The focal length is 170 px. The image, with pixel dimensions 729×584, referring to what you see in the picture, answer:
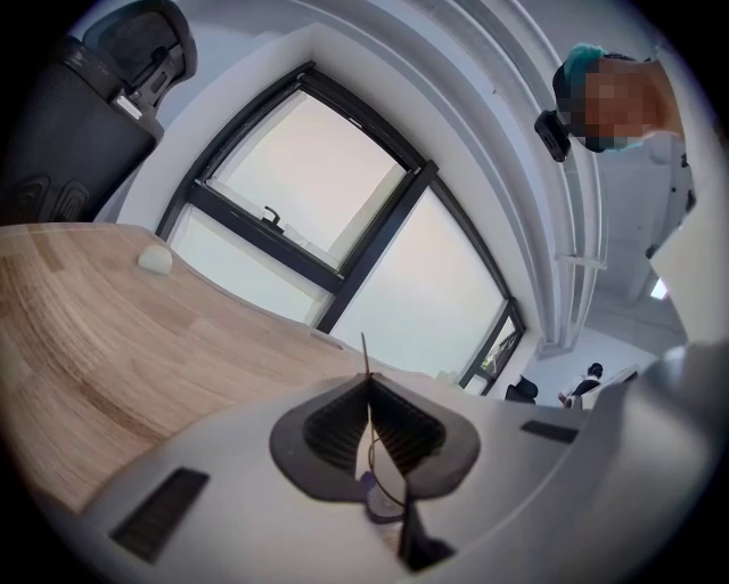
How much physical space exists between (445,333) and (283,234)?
1322 mm

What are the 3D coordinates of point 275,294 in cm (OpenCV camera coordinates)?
(-42.0, 1.3, 75.0)

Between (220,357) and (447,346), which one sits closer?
(220,357)

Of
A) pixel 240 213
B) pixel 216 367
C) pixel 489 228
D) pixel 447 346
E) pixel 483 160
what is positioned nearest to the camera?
pixel 216 367

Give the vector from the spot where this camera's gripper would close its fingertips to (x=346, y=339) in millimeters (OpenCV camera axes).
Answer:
(-113, 222, 865)

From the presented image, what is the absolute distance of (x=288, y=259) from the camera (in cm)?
70.6

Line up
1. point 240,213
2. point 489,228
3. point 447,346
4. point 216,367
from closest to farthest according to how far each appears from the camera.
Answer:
point 216,367 < point 240,213 < point 489,228 < point 447,346

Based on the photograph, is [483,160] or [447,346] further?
[447,346]

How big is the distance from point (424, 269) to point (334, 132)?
0.92 metres

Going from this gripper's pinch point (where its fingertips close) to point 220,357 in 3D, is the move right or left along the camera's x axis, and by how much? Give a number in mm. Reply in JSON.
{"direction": "left", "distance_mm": 213}

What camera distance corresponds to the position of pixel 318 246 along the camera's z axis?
0.79m

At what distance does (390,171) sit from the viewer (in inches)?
32.05

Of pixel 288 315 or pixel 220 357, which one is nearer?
pixel 220 357

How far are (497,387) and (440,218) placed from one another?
2.29 metres

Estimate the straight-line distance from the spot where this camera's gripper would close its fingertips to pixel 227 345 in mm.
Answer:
255

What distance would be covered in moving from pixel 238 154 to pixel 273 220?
370 millimetres

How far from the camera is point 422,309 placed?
1.13m

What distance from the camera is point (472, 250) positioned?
118.9 cm

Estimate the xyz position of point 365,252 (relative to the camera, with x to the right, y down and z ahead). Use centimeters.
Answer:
(0.1, -18.4, 78.7)

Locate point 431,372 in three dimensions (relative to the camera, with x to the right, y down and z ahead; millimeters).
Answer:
(575, 698, 1356)

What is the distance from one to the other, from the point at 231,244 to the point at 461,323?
1652 mm

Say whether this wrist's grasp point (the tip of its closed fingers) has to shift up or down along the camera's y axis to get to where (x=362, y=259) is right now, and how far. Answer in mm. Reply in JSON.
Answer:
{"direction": "up", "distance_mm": 205}

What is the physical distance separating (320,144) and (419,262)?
2.783ft

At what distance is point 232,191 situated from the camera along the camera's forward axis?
0.58 m

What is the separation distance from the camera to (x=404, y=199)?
793 mm

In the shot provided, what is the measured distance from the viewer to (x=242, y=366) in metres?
0.21

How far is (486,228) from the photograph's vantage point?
100.2cm
